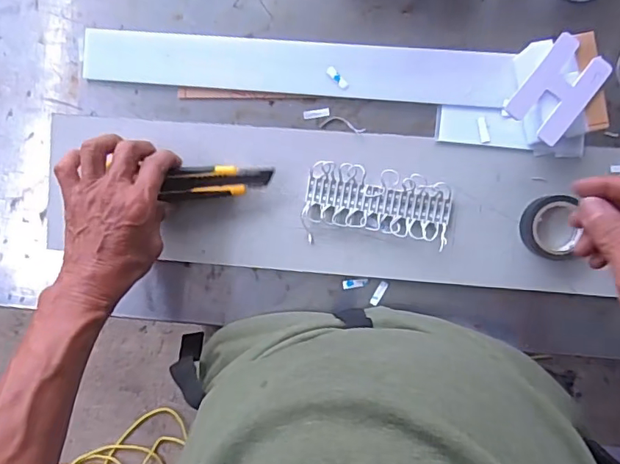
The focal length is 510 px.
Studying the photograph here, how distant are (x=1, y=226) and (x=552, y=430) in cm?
52.9

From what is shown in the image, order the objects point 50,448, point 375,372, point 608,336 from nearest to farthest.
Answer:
point 375,372 < point 50,448 < point 608,336

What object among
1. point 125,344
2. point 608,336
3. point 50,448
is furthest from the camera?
point 125,344

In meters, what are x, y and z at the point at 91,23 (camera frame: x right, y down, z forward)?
(-0.219, -0.209, 0.508)

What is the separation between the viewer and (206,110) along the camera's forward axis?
1.646 feet

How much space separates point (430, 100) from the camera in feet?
1.585

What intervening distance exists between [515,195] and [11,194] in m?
0.503

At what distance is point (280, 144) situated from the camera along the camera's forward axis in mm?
487

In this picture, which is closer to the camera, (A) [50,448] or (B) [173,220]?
(A) [50,448]

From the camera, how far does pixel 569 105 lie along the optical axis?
1.404 ft

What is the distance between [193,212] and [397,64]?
23.9 cm

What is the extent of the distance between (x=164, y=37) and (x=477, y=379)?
0.416 meters

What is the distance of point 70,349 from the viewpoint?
38.6cm

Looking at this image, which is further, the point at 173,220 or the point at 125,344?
the point at 125,344

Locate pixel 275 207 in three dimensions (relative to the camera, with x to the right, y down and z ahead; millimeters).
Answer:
(-34, -24, 489)

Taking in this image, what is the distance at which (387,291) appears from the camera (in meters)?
0.498

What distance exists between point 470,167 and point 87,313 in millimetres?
359

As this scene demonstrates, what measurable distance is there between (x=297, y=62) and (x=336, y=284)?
0.720 ft

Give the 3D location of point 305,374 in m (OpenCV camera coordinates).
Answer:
(-0.003, 0.088, 0.312)

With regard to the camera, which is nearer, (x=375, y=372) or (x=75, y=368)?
(x=375, y=372)

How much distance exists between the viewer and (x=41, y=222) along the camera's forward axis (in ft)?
1.705

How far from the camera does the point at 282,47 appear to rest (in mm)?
485

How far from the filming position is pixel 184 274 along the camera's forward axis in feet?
1.681
